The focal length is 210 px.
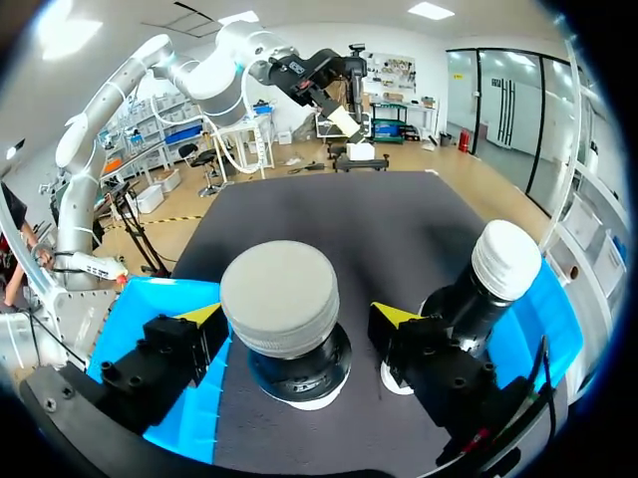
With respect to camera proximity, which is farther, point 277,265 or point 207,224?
point 207,224

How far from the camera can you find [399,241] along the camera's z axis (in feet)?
1.176

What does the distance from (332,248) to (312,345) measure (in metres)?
0.296

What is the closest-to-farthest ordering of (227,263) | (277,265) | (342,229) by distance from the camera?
1. (277,265)
2. (227,263)
3. (342,229)

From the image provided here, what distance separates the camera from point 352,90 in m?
1.955

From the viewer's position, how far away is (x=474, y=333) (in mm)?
81

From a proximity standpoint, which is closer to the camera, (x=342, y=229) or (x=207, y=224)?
(x=342, y=229)

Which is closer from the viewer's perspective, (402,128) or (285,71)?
(285,71)

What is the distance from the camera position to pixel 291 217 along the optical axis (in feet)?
1.448

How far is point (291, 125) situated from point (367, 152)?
6.984 feet

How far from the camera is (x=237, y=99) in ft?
1.176

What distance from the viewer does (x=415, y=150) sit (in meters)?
3.083

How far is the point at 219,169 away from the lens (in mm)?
2659

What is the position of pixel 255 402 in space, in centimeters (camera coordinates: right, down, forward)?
(-5.7, 18.7, 17.1)

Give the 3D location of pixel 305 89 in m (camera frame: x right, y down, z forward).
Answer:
(-0.003, -0.198, 0.240)

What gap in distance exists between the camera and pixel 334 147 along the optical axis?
286.5 centimetres

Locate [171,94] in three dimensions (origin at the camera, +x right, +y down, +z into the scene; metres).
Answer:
(-2.754, -2.835, 2.914)

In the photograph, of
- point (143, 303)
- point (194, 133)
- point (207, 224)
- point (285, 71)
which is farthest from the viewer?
point (194, 133)

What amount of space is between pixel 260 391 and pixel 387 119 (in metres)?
4.538

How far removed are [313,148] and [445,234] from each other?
10.873ft

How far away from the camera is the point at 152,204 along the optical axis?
7.201 feet

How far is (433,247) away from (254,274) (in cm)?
35.8

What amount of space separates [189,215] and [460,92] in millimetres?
5596
